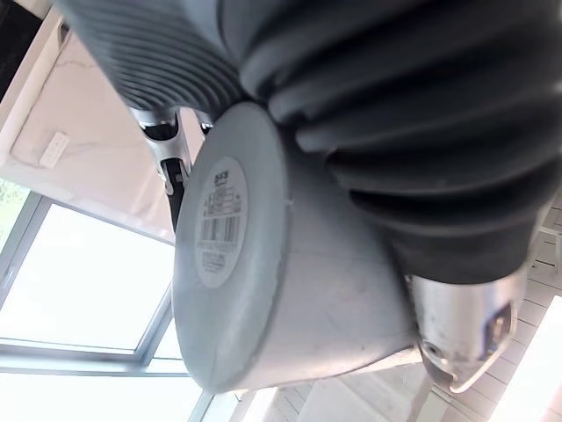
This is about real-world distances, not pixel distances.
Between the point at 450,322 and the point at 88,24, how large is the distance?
11.9cm

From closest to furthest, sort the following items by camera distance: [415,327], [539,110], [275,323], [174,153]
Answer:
[539,110] → [275,323] → [415,327] → [174,153]

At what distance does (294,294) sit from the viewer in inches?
2.52

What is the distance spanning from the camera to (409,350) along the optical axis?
0.087 metres

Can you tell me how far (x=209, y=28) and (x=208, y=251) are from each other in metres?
0.061

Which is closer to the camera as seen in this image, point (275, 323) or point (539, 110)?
point (539, 110)

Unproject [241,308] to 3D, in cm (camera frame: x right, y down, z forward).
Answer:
(-1.2, 2.3, 7.0)

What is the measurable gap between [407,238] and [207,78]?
73mm

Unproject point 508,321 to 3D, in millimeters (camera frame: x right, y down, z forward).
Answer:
(60, 28, 73)

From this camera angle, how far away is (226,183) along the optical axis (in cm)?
8.5

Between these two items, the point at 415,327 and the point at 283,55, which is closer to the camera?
the point at 283,55

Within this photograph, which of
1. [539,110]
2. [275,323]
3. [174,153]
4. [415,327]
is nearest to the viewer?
[539,110]

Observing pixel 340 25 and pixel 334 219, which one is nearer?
pixel 340 25

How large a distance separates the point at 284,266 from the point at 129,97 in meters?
0.080

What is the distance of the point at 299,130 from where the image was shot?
65 mm

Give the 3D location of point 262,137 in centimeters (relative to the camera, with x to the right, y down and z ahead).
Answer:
(-0.7, -2.2, 7.2)

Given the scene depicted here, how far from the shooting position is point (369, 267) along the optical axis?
75mm

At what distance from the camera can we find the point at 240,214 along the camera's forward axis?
0.077 meters

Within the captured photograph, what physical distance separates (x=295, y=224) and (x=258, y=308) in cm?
2.2

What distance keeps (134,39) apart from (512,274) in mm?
111

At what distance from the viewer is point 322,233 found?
67mm

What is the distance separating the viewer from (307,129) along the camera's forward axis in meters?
0.061

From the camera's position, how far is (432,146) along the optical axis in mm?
51
